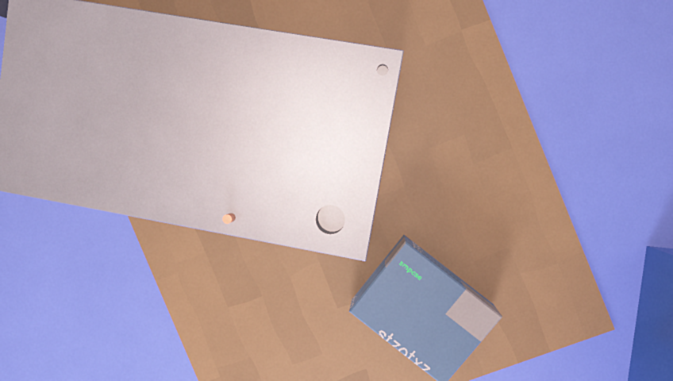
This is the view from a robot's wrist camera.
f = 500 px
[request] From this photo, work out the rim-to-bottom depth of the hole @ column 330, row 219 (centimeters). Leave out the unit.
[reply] 1
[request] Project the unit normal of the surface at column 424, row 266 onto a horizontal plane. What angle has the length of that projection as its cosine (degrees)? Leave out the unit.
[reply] 90
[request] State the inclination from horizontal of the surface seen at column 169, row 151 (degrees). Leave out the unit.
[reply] 0
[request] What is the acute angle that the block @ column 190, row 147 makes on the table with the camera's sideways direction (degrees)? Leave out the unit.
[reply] 10
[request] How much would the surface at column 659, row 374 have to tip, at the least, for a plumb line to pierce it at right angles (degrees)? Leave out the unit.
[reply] 90
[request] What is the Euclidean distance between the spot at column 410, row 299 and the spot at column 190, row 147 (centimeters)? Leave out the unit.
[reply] 15
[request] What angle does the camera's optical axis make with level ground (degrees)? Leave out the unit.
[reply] 83
